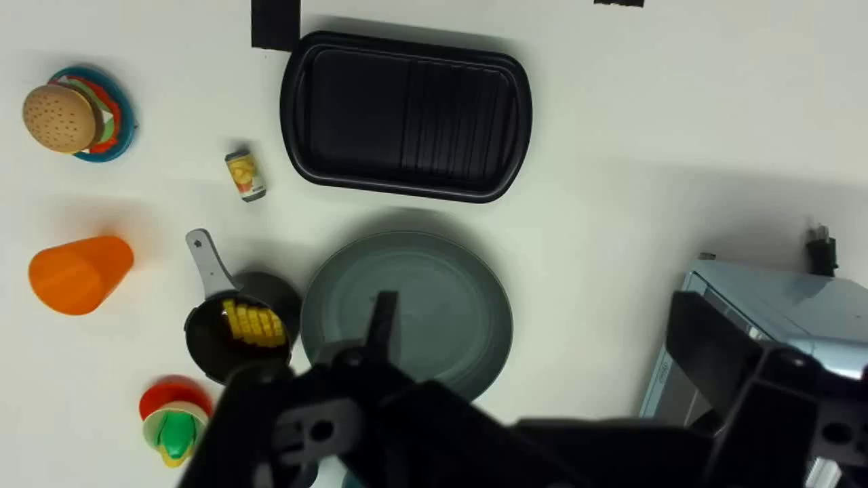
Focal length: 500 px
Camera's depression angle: 70 degrees
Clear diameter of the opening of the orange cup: 72 mm
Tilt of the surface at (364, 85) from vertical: 88 degrees
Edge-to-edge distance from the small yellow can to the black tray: 44 mm
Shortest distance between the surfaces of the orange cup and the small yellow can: 155 mm
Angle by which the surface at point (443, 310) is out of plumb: 87 degrees
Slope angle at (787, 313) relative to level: 90 degrees
